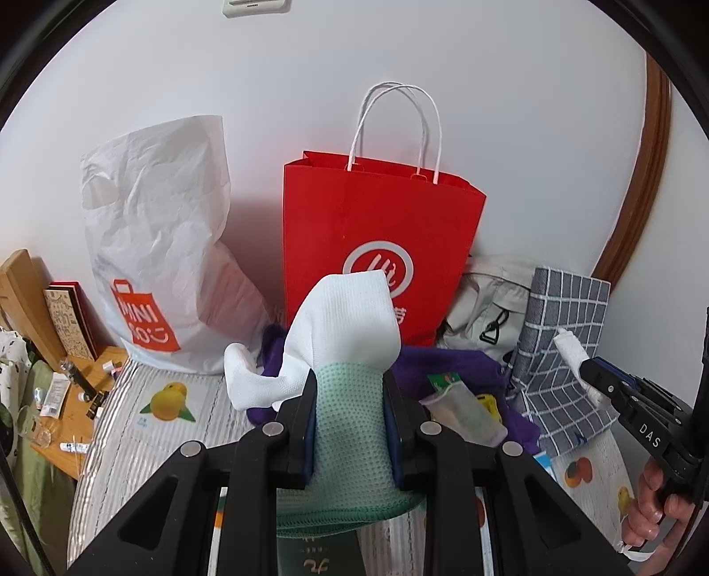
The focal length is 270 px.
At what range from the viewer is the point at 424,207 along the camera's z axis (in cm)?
27.4

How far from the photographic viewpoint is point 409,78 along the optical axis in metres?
0.26

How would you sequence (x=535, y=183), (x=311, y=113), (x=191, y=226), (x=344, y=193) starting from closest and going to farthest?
(x=191, y=226) < (x=344, y=193) < (x=311, y=113) < (x=535, y=183)

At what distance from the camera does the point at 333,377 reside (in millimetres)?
101

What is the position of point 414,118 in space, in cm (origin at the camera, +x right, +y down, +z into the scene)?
(8.6, -25.7, 29.6)

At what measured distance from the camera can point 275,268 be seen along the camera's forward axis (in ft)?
1.39

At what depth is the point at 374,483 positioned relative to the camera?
0.237ft

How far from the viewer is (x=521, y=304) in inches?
14.18

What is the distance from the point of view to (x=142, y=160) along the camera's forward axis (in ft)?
0.48

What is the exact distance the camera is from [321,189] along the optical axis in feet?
0.85

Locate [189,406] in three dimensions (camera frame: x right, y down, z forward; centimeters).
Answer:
(-21.4, 13.1, 30.0)

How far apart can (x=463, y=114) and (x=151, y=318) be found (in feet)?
1.56

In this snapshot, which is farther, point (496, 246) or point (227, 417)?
point (496, 246)

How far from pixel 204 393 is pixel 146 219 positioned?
0.24m

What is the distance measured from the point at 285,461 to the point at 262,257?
38.2 centimetres

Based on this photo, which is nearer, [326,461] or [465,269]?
[326,461]

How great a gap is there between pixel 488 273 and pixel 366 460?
351mm

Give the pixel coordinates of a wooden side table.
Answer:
(80, 412)

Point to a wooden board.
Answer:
[22,293]
